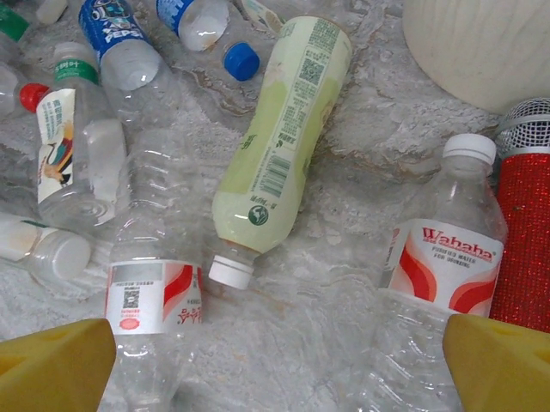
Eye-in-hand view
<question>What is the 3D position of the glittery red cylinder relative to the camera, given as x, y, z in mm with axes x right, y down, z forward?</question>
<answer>(153, 21, 204)</answer>
